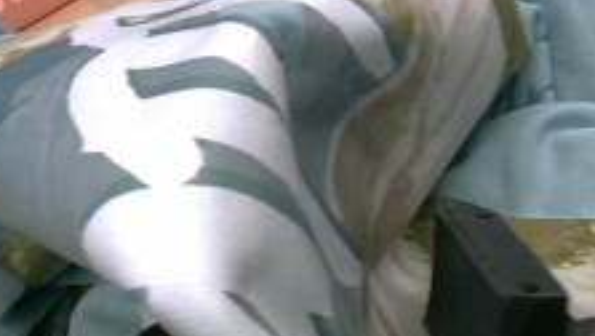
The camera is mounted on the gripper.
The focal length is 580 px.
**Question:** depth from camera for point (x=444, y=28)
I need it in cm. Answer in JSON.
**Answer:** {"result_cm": 11.0}

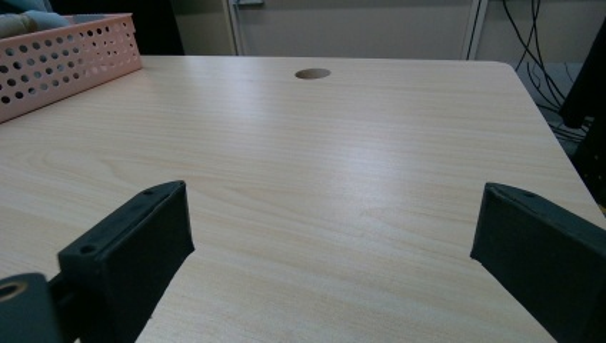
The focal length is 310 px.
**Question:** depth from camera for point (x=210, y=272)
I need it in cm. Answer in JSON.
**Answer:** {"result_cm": 16.5}

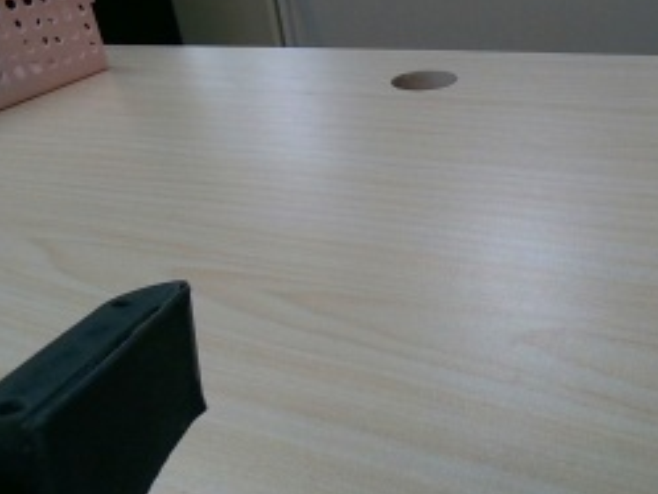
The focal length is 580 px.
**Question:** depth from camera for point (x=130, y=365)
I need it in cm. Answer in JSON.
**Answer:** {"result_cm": 7.5}

